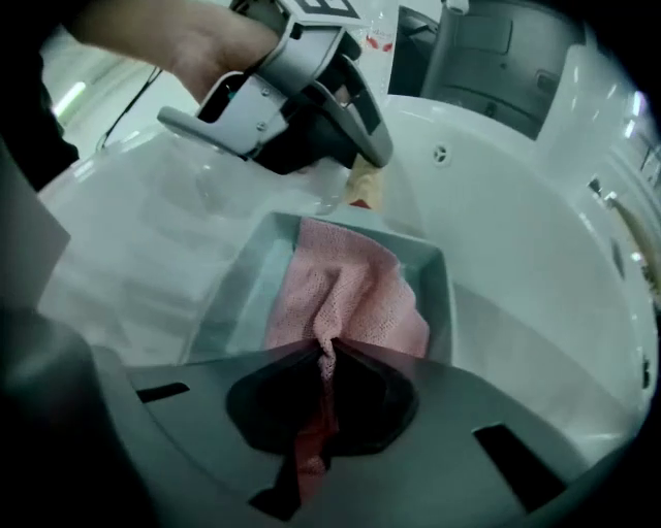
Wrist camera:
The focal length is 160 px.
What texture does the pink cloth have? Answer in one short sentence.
It has a bumpy, woven-looking texture.

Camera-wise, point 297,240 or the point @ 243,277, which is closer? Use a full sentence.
Of point 297,240 and the point @ 243,277, the one in front from the camera's view is the point @ 243,277.

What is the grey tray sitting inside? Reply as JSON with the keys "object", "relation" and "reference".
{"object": "grey tray", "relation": "in", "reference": "white basin"}

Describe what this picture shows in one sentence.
A gripper holds a pink cloth over a grey tray inside a white basin, while a person's hand holds another grey and black gripper device nearby.

